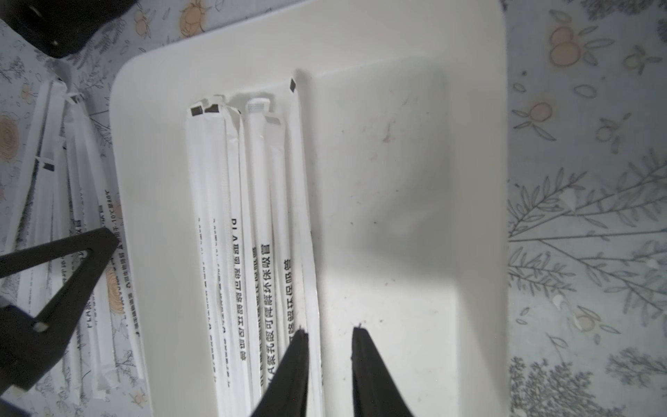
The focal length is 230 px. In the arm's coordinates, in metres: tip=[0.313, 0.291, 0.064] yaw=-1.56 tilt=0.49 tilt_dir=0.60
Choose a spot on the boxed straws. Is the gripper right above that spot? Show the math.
Boxed straws: pixel (253, 217)
Going straight down, the gripper lands at: (353, 296)
Gap right in the picture ≈ -0.065 m
Gap up in the picture ≈ 0.043 m
Picture right, in the arm's axes = (cos(yaw), sin(yaw)) = (cos(-1.56), sin(-1.56)) = (0.011, -1.000)
Picture up, in the arm's axes = (-sin(yaw), cos(yaw)) = (1.000, 0.011)
Move = gap right * picture right + gap up * picture up = -0.065 * (0.011, -1.000) + 0.043 * (1.000, 0.011) = (0.042, 0.065) m
New position = tip + move = (0.313, 0.291) + (0.042, 0.065) = (0.355, 0.356) m
Distance to move = sqrt(0.042^2 + 0.065^2) = 0.077 m
Lined up (within 0.02 m)? 0.077 >= 0.02, so no
